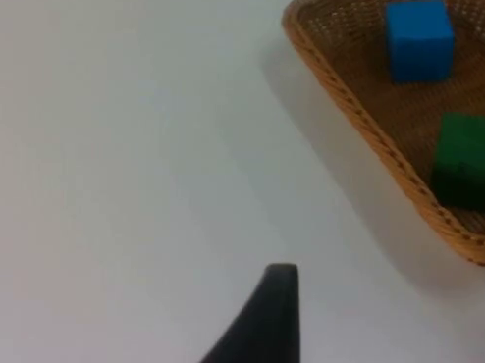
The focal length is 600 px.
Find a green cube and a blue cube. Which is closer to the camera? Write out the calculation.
Green cube: at (469, 174), depth ≈ 41.2 cm
Blue cube: at (419, 25), depth ≈ 50.6 cm
Depths: 41.2 < 50.6
Answer: green cube
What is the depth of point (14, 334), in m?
0.412
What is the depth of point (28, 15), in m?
0.641
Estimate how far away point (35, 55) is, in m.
0.598
